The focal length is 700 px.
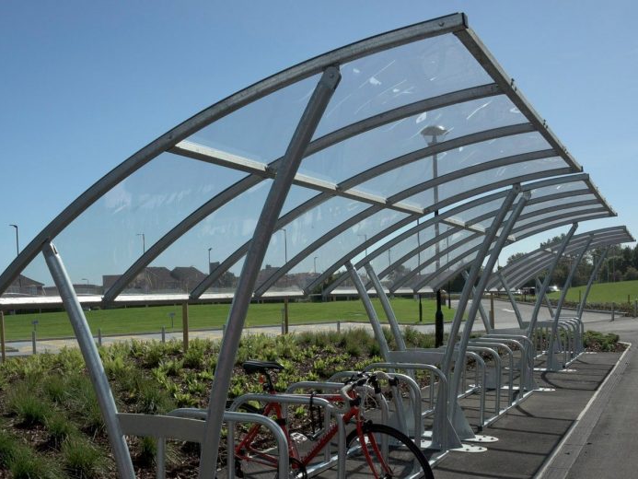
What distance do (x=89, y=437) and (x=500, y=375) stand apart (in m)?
5.53

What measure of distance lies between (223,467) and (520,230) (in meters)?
7.02

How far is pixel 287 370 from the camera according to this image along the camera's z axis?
37.5ft

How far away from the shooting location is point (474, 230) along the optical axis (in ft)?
35.5

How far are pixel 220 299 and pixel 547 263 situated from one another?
13857mm

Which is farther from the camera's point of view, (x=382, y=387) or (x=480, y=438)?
(x=382, y=387)

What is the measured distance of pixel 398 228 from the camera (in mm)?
8898

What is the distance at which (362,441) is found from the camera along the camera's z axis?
5.68 metres

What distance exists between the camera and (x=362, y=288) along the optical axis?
8.98 metres

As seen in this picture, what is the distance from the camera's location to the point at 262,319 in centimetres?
4279

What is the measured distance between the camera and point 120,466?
4729 millimetres

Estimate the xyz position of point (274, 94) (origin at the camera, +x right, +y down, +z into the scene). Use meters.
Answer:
(-0.32, -1.05, 5.08)

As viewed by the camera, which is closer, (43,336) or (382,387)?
(382,387)

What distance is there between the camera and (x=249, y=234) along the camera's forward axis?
6.68 meters

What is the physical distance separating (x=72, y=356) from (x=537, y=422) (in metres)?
6.57

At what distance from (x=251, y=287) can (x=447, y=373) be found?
4.27m

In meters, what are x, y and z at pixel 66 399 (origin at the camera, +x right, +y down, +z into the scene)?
(-2.80, 1.77, 7.80)

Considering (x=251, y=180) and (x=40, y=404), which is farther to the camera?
(x=40, y=404)

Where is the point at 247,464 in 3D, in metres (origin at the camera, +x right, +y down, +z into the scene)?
(-0.75, 2.36, 7.37)

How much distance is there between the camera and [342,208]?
762 cm

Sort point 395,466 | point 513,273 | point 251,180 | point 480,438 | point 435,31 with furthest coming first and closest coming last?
point 513,273 → point 480,438 → point 395,466 → point 251,180 → point 435,31

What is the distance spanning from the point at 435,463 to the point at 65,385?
4.20 m

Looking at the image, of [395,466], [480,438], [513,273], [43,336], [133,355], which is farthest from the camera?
[43,336]
